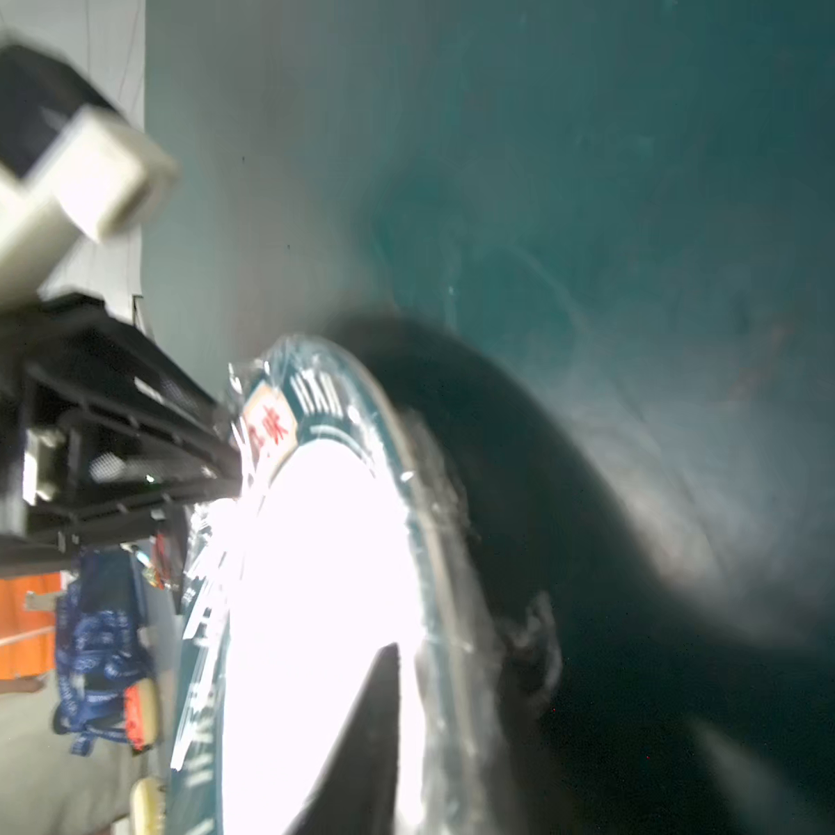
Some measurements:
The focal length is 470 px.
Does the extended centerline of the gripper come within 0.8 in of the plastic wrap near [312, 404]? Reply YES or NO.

NO

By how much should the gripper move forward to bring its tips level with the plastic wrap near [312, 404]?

roughly 0.060 m

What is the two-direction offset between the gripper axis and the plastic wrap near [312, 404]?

left by 0.036 m, up by 0.030 m

